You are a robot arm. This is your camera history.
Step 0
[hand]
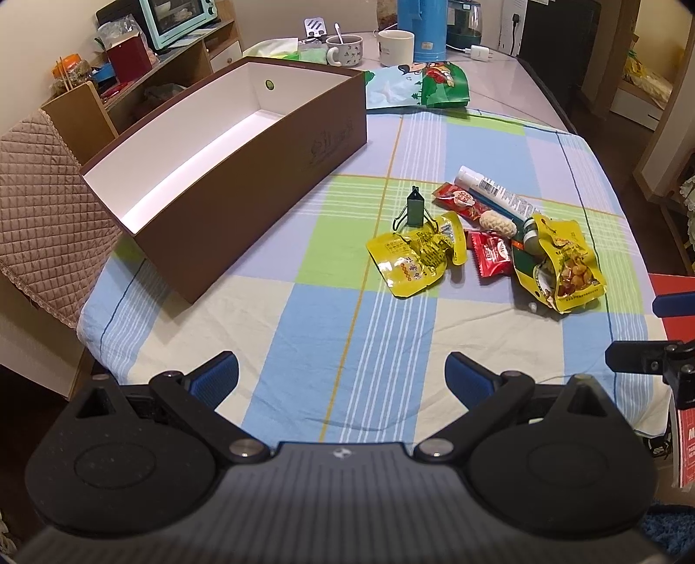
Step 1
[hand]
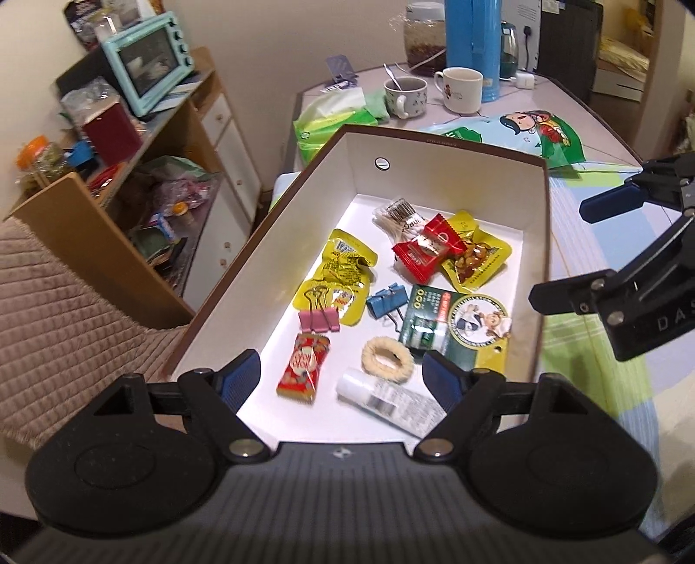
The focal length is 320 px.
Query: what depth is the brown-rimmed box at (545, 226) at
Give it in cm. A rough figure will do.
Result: Roughly 24 centimetres.
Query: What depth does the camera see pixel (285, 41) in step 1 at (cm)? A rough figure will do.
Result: It's about 102 centimetres away.
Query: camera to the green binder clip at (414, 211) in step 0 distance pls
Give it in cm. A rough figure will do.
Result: Somewhere near 35 centimetres.
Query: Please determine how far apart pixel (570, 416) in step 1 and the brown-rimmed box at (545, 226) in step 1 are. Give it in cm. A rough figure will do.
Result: Straight line: 23 centimetres.
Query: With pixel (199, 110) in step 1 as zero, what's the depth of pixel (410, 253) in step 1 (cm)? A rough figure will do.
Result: Just about -67 centimetres.
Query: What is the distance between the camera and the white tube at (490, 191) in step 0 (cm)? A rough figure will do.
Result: Its depth is about 37 centimetres.
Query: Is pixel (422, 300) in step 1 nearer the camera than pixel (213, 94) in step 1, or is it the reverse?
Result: Pixel (422, 300) in step 1, by the look of it.
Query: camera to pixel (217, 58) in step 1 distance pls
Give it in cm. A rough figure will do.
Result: About 104 centimetres from the camera.
